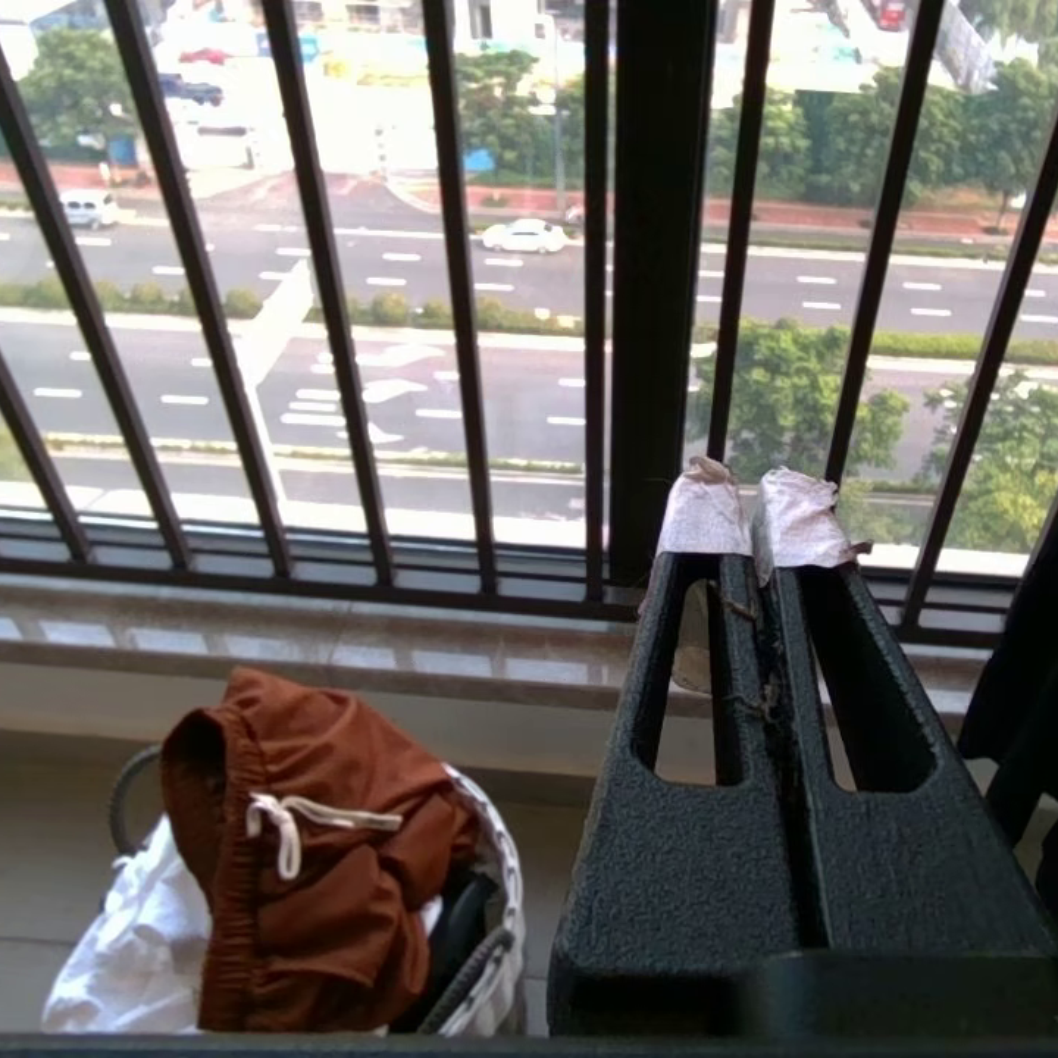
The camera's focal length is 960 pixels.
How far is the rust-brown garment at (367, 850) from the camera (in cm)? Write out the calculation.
True size ≈ 24.7 cm
Edges: (180, 850), (473, 850)
Size in pixels = 473 - 180 = 293 px
Depth = focal length · true size / size in pixels = 960 · 24.7 / 293 = 80.9 cm
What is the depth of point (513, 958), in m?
0.849
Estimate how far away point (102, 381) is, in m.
0.994
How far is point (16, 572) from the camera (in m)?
1.189
